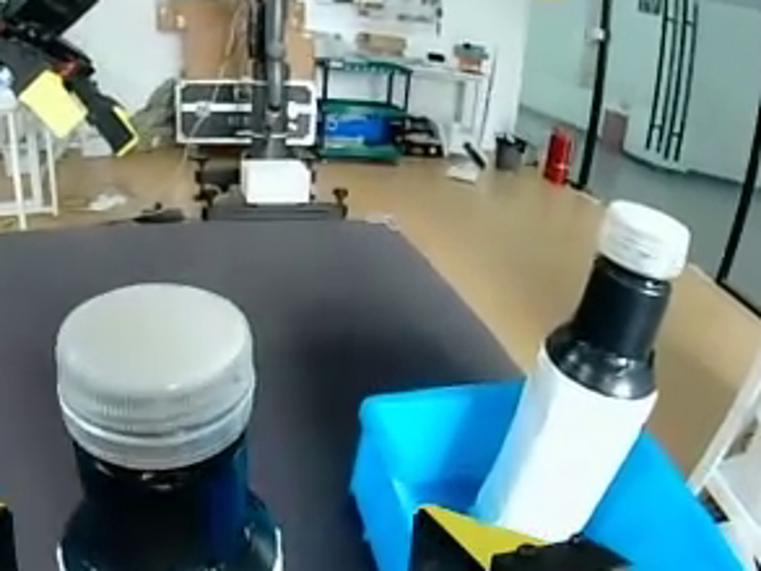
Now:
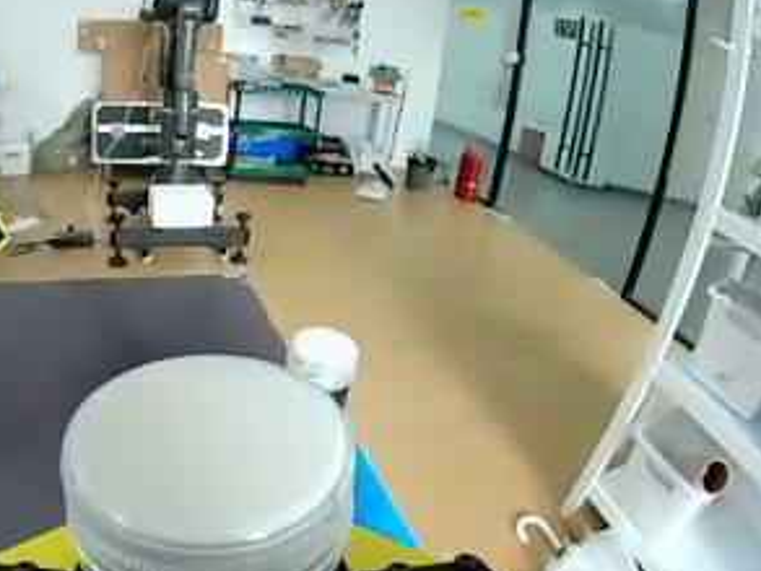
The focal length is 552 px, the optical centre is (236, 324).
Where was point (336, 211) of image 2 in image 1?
[428, 191]
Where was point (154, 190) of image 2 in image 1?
[246, 166]
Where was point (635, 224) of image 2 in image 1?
[727, 206]
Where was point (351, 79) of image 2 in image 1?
[436, 57]
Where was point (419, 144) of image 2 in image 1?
[507, 124]
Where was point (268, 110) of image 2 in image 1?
[356, 88]
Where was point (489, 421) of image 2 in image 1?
hidden
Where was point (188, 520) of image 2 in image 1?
moved
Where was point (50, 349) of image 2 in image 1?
hidden
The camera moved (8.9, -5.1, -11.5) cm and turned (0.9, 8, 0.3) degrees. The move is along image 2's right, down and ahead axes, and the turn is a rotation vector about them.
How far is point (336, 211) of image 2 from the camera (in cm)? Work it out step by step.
Match in image 1: (428, 191)
Lens distortion: too large to triangulate
Estimated depth ≈ 352.5 cm
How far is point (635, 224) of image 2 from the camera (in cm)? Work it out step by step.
Match in image 1: (727, 206)
Lens distortion: too large to triangulate
Estimated depth ≈ 275.1 cm
